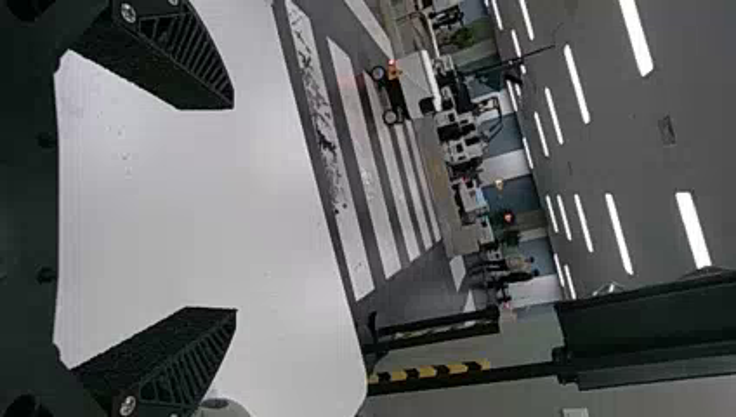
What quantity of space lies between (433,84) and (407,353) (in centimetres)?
304.0

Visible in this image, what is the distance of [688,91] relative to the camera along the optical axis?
299.9cm

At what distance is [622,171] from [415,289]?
127.86 inches

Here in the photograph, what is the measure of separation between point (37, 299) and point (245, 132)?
1.544 feet

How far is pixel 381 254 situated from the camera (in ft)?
10.93

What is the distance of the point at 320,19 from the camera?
10.972 ft

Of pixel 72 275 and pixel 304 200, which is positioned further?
pixel 304 200

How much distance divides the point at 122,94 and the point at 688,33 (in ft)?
12.36

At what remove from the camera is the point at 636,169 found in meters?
4.45

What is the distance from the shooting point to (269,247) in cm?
52.8

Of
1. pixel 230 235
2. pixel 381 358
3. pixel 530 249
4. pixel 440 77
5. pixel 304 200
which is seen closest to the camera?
pixel 230 235

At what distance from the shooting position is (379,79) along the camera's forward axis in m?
4.60

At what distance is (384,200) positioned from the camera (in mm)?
3820

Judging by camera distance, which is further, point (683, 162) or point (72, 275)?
point (683, 162)

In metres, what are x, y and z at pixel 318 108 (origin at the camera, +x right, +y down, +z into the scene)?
(-0.412, -0.732, 2.805)

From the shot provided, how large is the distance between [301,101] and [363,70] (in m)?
2.06

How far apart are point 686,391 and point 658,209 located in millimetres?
2851

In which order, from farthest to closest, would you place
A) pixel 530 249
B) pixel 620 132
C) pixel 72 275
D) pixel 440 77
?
pixel 530 249, pixel 440 77, pixel 620 132, pixel 72 275

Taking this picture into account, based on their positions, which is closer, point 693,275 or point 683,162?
point 693,275

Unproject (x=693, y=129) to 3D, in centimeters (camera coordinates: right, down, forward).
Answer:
(261.9, -63.5, 306.3)

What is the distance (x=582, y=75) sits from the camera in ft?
18.28

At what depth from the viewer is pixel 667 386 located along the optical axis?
192.4cm

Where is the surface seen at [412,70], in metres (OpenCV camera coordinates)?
(0.455, -1.620, 4.467)
